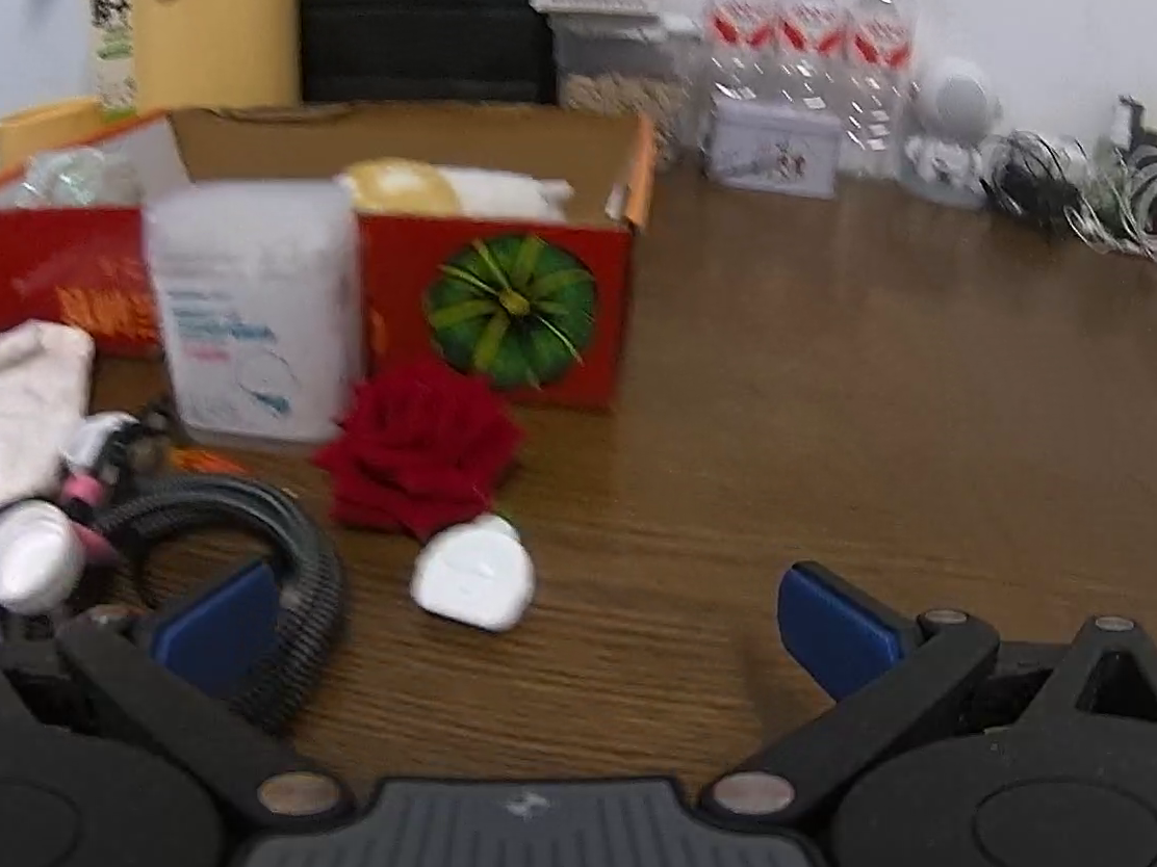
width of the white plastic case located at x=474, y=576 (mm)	31
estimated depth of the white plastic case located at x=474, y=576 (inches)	7
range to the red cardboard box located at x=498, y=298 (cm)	26
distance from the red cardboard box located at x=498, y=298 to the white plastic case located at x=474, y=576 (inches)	4
